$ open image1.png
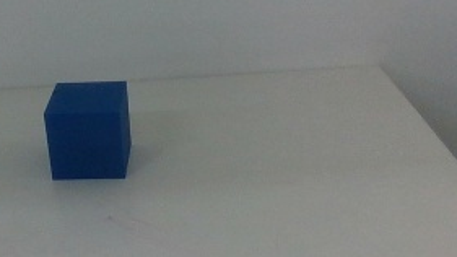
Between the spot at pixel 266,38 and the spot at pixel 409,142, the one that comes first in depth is the spot at pixel 409,142.
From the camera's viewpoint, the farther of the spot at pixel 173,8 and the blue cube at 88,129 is the spot at pixel 173,8.
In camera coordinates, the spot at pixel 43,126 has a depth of 571 mm.
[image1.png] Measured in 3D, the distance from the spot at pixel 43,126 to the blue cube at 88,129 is 119 mm.
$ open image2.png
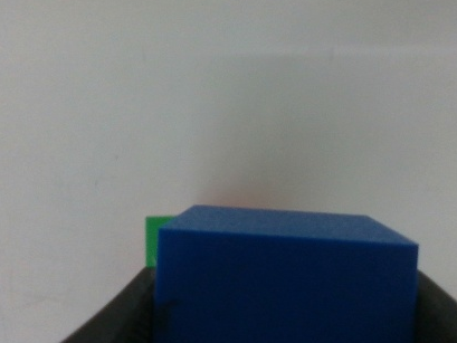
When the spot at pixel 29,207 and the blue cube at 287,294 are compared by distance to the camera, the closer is the blue cube at 287,294.
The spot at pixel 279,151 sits 303 mm from the camera.
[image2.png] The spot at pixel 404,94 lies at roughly 304 mm from the camera.
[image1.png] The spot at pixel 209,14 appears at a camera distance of 639 mm.
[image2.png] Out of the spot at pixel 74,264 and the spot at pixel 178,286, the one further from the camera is the spot at pixel 74,264.
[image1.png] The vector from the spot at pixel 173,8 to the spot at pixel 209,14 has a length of 31 mm.
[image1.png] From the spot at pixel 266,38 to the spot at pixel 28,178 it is 260 mm.
